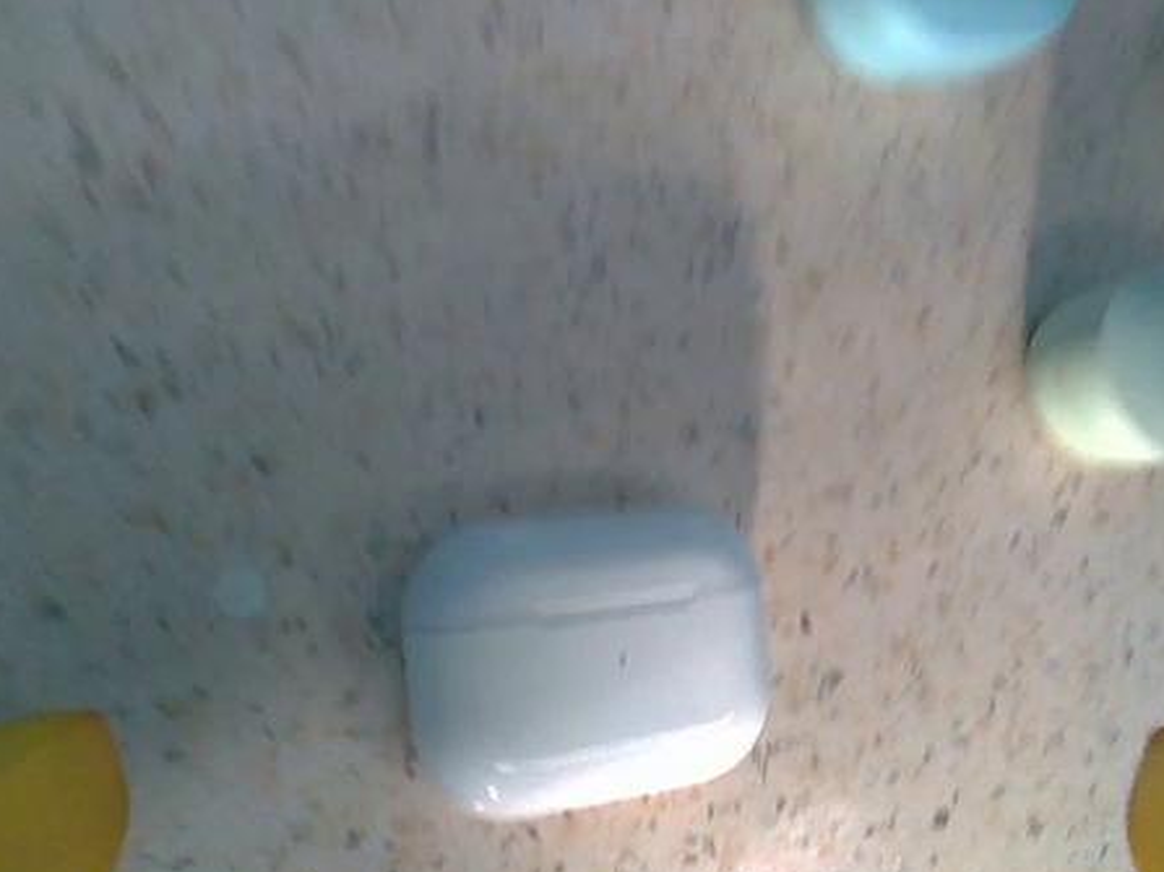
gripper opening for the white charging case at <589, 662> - 57 mm
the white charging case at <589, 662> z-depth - 152 mm
